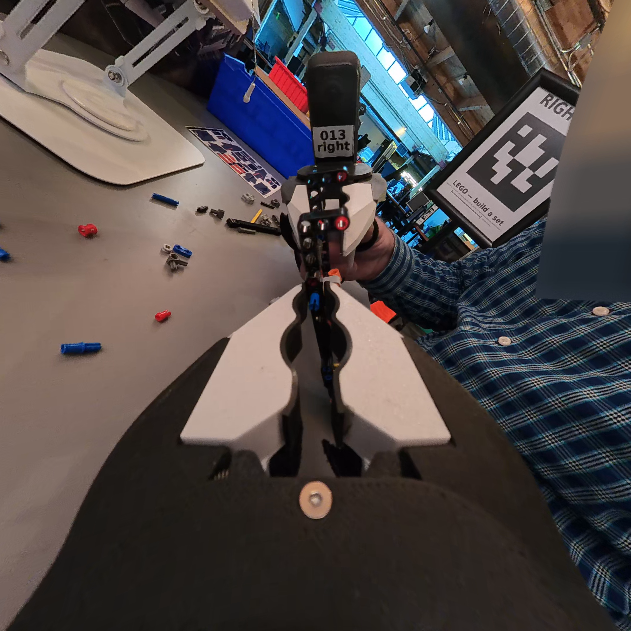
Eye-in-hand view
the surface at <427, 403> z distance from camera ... 71 millimetres
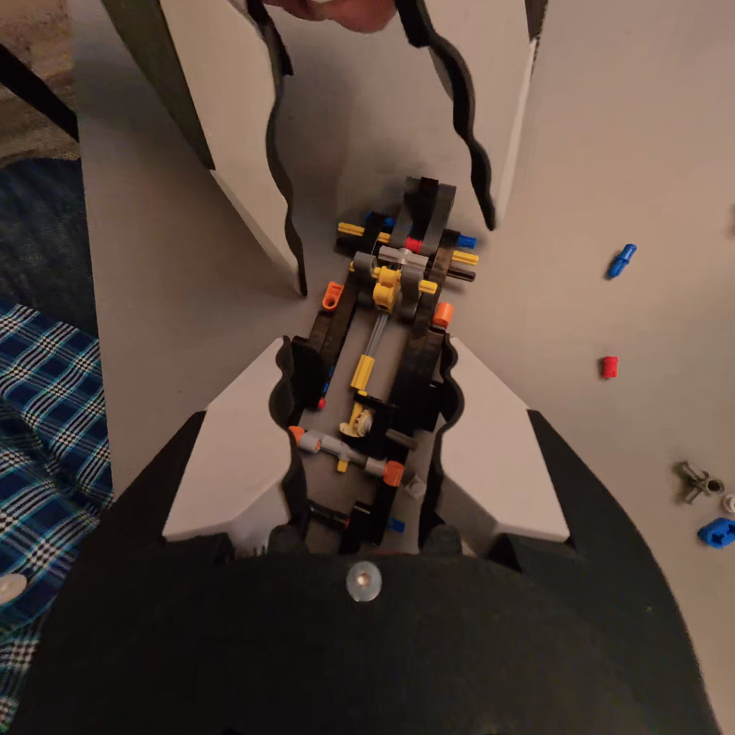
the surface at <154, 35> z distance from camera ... 80 millimetres
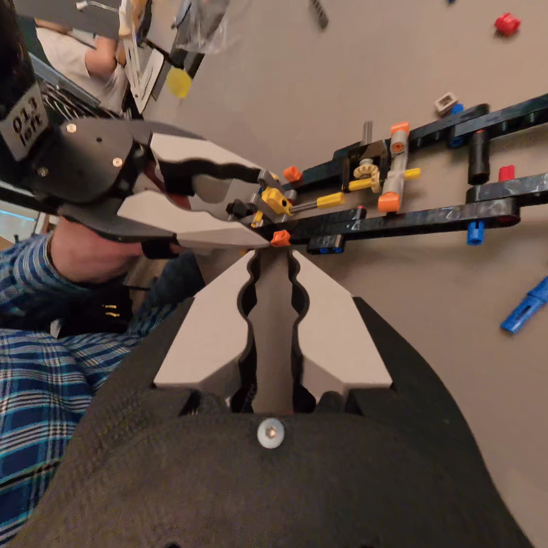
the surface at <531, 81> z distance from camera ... 103 millimetres
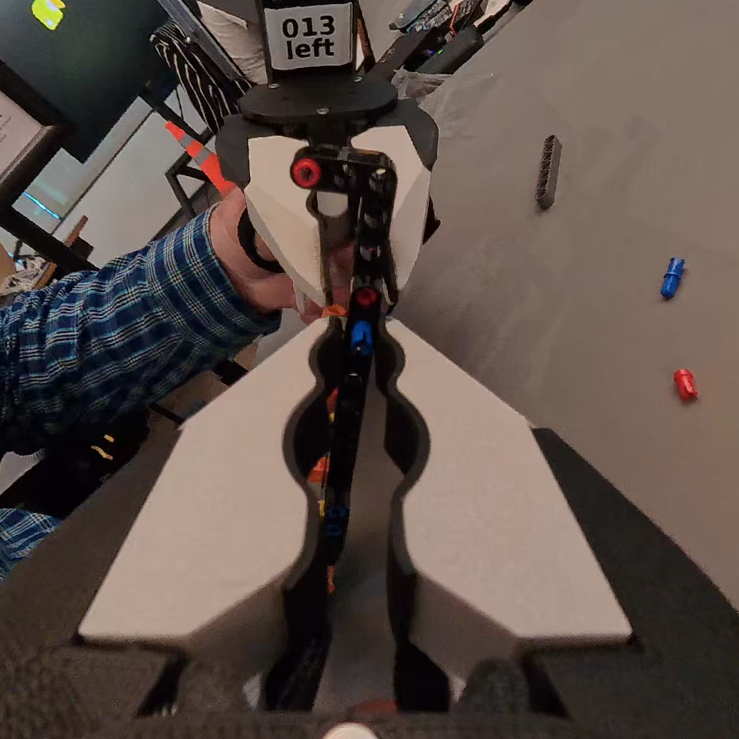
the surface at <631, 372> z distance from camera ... 214 millimetres
